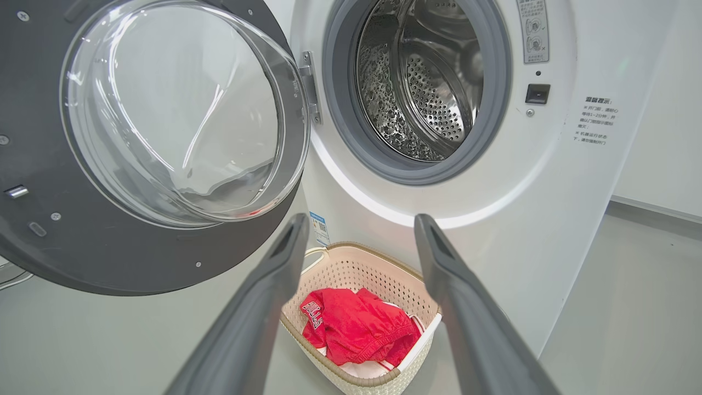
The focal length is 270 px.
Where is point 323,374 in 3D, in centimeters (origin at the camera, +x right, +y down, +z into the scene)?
(-4.6, 27.9, 47.8)

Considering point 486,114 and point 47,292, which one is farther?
point 47,292

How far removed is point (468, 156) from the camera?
38.3 centimetres

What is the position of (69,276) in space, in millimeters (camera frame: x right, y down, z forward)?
(-280, 58, 259)

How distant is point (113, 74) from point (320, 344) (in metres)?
0.487

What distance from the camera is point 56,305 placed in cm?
75.3

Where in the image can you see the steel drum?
(426,82)

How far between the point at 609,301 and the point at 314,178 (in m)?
0.717

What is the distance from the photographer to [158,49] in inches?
10.59

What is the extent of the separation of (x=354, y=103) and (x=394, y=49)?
12.1cm

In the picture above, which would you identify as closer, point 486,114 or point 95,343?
point 486,114

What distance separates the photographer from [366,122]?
512mm

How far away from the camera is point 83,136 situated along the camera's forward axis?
25.0 centimetres

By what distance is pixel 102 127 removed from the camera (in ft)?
0.842

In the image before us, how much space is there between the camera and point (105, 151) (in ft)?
0.866

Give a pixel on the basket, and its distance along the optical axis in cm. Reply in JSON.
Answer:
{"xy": [362, 268], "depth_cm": 61.1}

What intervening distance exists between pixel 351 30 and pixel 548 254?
436 millimetres

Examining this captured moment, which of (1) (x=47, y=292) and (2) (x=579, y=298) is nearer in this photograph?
(2) (x=579, y=298)

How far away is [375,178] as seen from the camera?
1.731ft
